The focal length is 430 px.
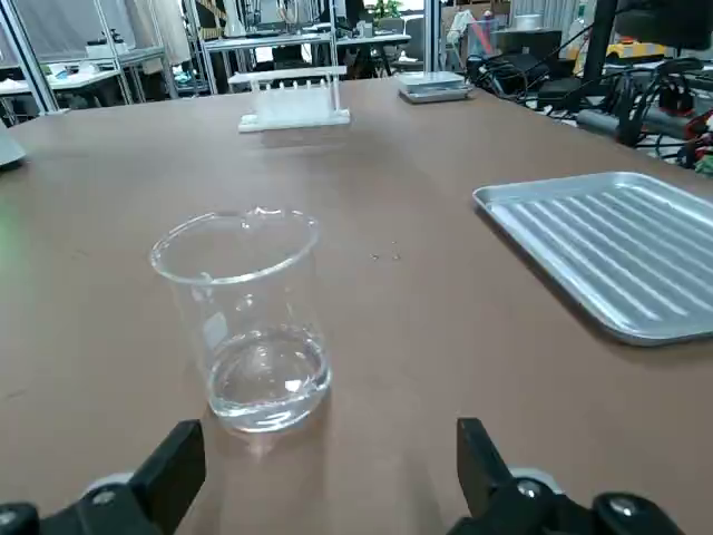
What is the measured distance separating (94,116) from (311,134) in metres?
0.726

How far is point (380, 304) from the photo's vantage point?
0.318 meters

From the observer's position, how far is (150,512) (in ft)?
0.347

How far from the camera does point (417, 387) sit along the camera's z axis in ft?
0.809

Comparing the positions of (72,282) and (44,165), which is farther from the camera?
(44,165)

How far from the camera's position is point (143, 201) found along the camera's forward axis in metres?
0.551

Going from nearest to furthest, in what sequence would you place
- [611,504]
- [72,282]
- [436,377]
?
[611,504]
[436,377]
[72,282]

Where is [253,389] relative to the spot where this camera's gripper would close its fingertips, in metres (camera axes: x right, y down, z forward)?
(-0.051, 0.014, 0.092)

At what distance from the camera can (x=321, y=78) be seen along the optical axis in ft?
2.924

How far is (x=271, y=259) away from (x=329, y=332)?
81 mm

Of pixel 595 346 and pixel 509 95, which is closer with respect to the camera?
pixel 595 346

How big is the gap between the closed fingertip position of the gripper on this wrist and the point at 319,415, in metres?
0.083

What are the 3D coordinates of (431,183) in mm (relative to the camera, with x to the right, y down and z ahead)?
(90, -105, 528)

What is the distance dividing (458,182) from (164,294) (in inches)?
13.91

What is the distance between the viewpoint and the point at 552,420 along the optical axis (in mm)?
220

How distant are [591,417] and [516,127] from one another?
0.619 meters

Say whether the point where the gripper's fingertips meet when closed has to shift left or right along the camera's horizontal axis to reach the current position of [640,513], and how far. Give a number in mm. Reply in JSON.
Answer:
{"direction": "right", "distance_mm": 66}

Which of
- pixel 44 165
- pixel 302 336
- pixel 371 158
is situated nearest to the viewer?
pixel 302 336

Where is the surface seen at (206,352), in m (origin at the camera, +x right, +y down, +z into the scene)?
(-0.089, 0.049, 0.253)

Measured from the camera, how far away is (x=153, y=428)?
0.234 metres

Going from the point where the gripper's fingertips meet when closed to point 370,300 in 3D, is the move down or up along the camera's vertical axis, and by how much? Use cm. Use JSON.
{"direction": "up", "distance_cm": 3.1}

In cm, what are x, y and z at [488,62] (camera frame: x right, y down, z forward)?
(32.7, -51.7, 107.2)

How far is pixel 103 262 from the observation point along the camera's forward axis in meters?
0.410

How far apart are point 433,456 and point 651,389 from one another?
0.128 metres

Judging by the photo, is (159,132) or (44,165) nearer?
(44,165)

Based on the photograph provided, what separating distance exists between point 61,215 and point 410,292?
460 mm

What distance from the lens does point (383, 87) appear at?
1.193 metres
